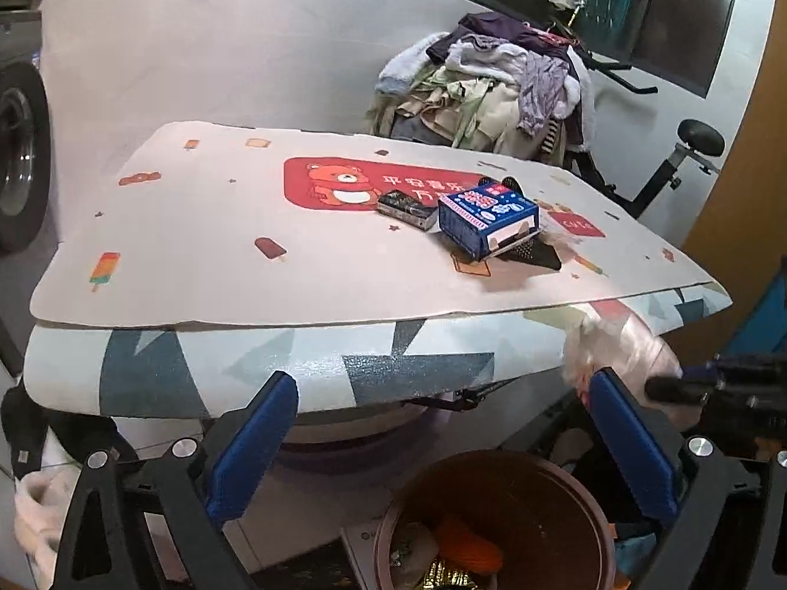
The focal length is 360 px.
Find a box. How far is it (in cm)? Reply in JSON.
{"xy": [487, 218], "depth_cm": 35.5}
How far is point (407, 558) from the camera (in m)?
0.34
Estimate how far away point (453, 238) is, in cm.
38.8
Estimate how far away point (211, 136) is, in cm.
49.1
